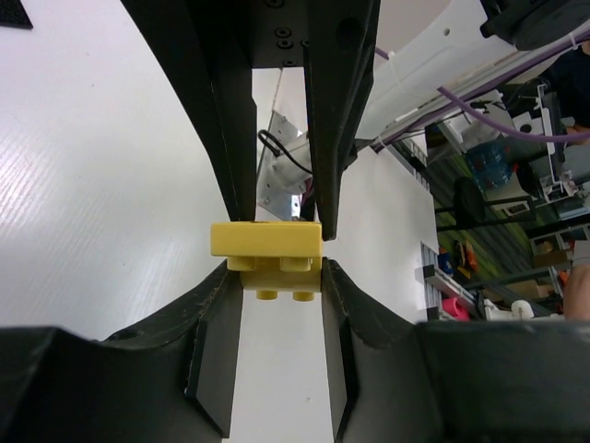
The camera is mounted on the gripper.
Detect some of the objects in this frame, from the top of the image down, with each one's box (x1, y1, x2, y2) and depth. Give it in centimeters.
1. black office chair: [435, 177, 537, 232], 214.7 cm
2. cardboard box: [534, 251, 569, 268], 456.6 cm
3. cardboard box: [483, 280, 554, 303], 315.2 cm

